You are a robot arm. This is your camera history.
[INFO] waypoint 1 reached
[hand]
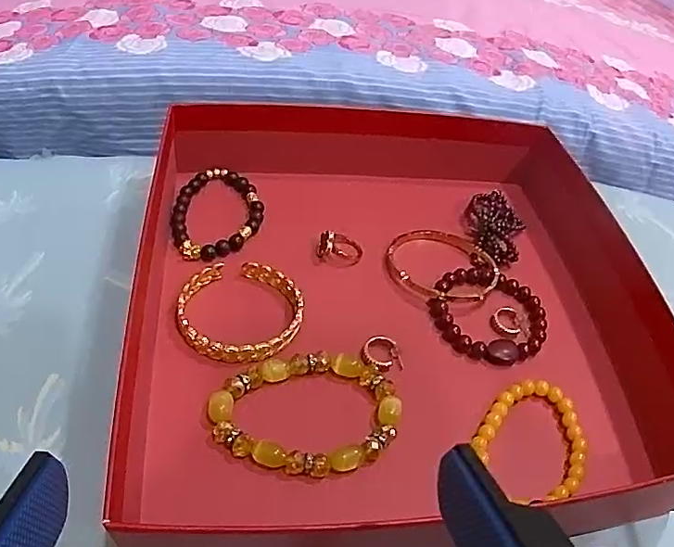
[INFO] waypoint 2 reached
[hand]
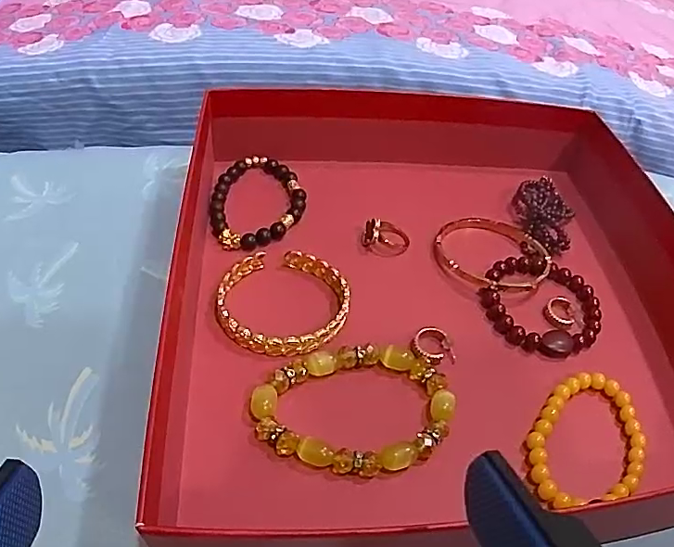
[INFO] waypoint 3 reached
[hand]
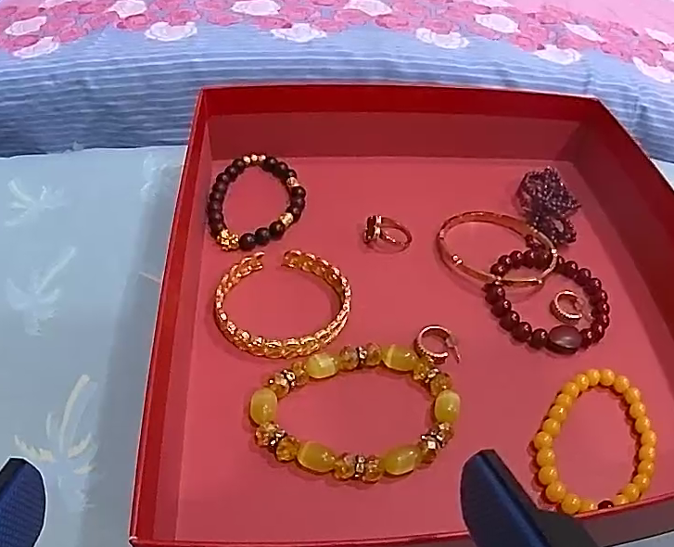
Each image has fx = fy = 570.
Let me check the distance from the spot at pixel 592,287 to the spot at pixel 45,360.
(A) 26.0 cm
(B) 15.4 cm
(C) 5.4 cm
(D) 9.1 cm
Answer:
A
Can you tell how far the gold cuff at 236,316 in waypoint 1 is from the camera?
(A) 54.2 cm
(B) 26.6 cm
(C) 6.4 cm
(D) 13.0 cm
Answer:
B
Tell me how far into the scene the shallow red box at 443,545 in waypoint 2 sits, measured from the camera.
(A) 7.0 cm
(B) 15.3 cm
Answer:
B
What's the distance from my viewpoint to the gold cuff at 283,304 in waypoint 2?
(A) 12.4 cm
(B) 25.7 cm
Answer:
B
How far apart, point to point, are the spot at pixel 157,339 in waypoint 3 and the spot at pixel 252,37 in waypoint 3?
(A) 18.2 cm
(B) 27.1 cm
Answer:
B
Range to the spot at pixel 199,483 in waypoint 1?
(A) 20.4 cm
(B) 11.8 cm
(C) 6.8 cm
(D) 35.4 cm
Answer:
A
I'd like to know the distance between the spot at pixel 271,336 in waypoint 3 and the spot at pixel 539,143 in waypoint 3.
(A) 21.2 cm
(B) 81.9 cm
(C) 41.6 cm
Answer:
A
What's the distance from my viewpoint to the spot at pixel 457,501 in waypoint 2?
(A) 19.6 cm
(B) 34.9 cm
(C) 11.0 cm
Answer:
A
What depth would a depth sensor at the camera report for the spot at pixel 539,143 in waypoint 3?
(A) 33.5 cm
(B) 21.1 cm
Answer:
A
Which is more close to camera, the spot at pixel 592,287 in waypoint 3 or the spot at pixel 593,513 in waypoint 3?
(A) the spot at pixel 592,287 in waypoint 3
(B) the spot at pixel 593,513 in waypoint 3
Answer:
B
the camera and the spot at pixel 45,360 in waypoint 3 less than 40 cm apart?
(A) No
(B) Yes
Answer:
B
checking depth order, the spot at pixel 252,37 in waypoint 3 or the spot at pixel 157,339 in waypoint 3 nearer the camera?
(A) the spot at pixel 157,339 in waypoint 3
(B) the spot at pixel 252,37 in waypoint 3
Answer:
A
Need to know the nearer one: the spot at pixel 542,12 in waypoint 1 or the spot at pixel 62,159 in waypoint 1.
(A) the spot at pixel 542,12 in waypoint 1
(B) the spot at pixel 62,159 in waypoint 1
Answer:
B
